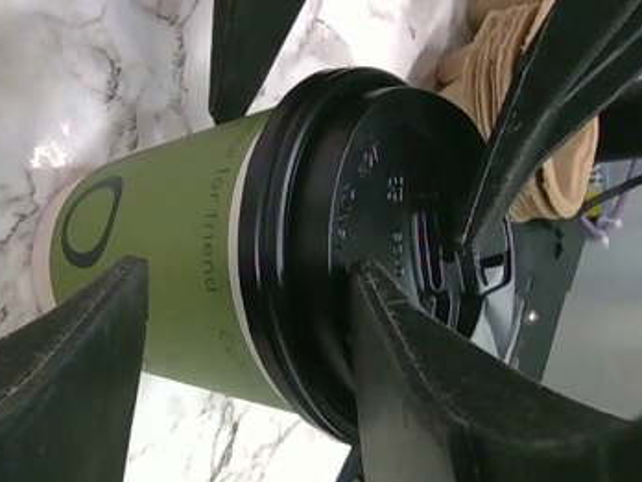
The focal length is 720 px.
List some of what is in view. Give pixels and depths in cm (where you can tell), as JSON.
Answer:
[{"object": "carrier", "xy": [489, 71], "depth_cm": 36.1}, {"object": "takeout coffee", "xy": [159, 261]}]

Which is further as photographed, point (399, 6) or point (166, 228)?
point (399, 6)

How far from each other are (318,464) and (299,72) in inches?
6.91

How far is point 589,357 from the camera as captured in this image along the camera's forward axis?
2.022 ft

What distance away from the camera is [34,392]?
0.268ft

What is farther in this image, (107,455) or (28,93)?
(28,93)

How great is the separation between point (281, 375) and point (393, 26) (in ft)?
0.953

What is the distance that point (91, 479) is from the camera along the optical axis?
0.348ft

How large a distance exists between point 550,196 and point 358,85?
0.240 m

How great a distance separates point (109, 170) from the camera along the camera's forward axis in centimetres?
20.8

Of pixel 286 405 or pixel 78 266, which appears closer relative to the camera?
pixel 286 405

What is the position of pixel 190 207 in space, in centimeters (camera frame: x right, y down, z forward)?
(-3.0, -0.8, 16.3)

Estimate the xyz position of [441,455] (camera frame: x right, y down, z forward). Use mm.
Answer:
(11, 19, 68)

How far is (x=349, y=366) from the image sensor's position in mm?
148

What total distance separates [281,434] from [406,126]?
18.3 centimetres

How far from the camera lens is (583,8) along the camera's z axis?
0.467 ft

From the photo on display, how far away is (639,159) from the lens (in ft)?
2.010

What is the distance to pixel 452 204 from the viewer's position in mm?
180
